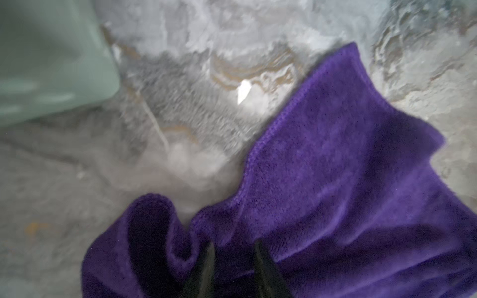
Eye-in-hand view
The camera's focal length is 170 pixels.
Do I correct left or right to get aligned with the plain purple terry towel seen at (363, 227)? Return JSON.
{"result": "right"}
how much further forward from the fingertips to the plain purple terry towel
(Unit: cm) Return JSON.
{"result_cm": 1.9}
